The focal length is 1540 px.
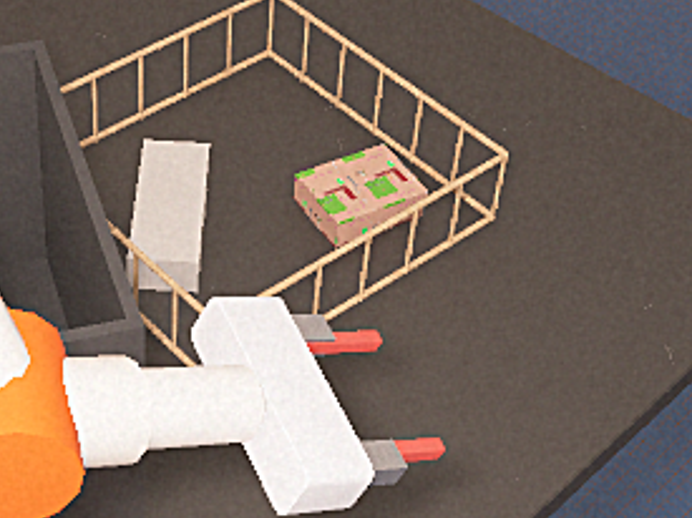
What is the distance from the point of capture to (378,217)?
1320 mm

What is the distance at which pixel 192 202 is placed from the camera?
128.9 centimetres

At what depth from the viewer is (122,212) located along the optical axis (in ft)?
4.34

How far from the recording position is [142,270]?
124.5 cm

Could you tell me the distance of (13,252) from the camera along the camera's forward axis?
1.25m

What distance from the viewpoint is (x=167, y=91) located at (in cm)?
144.6
